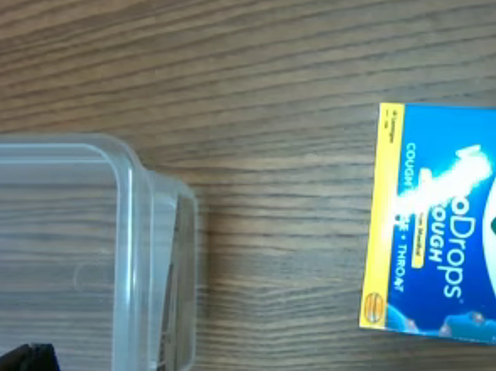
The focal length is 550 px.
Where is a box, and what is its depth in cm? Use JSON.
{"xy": [461, 154], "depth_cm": 26.6}
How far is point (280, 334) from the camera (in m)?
0.302
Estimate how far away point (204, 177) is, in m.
0.320
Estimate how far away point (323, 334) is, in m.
0.298
